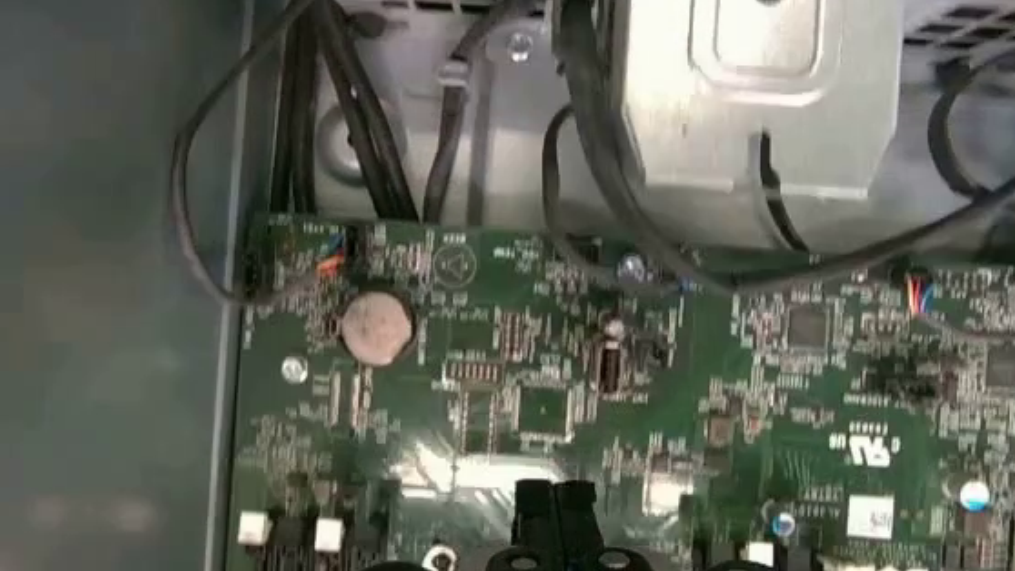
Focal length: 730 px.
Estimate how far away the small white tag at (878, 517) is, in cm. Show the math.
Real size ≈ 1.3 cm
Endpoints: (849, 516), (894, 519)
Size in the image = sqrt((894 - 849)^2 + (519 - 516)^2) = 45 px
Depth = focal length * real size / size in the image = 730 * 1.3 / 45 = 21.1 cm
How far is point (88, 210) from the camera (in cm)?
13.2
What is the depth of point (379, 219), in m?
0.208
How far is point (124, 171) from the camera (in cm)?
14.4
